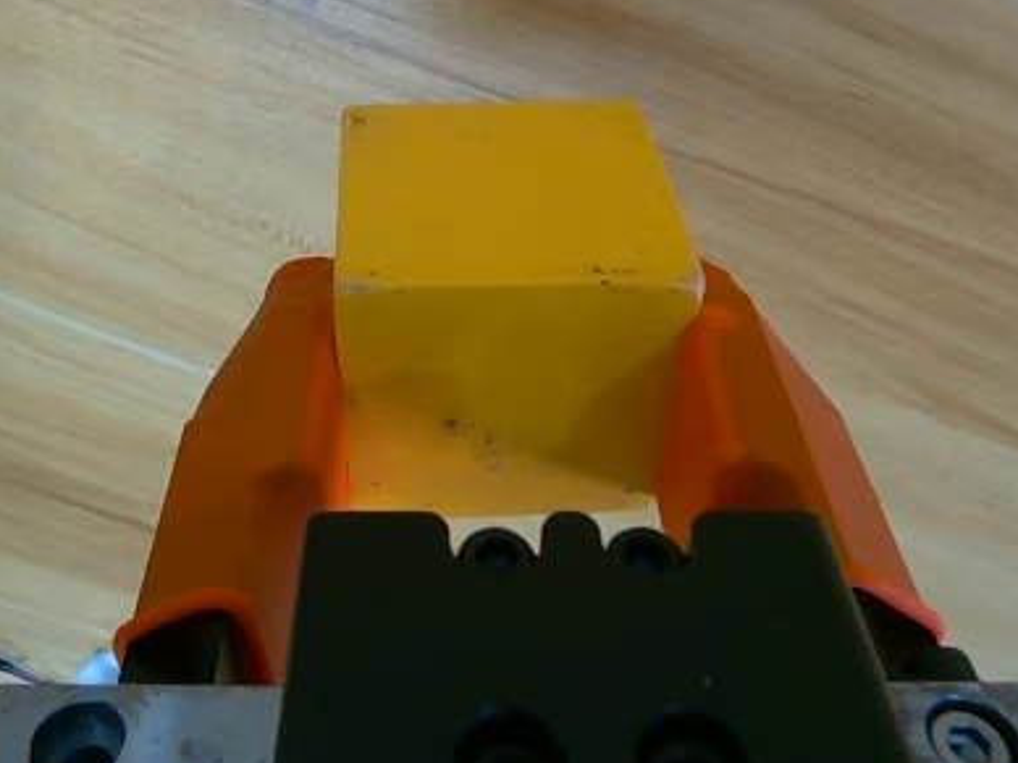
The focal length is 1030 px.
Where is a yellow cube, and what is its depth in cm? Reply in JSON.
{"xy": [520, 281], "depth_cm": 11.7}
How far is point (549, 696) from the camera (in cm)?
6.8
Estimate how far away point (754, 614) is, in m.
0.074
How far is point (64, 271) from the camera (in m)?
0.246
